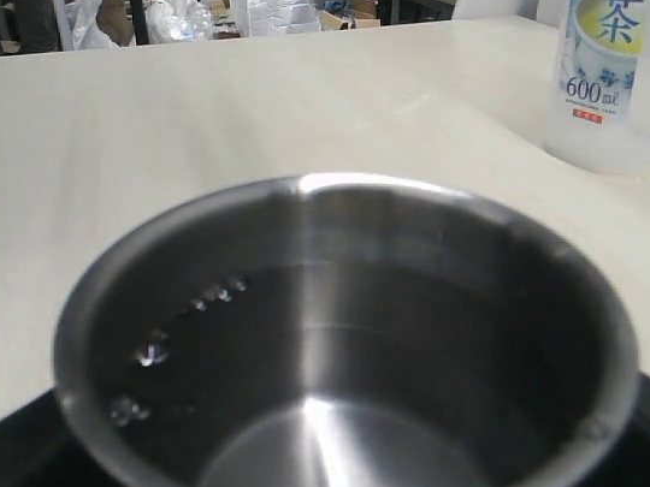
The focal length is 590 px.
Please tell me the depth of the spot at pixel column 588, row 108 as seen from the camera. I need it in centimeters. 28.5cm.
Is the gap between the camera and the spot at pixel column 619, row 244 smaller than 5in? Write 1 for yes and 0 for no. 0
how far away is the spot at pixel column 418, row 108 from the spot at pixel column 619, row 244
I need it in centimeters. 17.6cm or so.
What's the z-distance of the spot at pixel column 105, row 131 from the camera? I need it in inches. Depth: 13.7in.
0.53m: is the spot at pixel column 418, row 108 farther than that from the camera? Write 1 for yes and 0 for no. 0
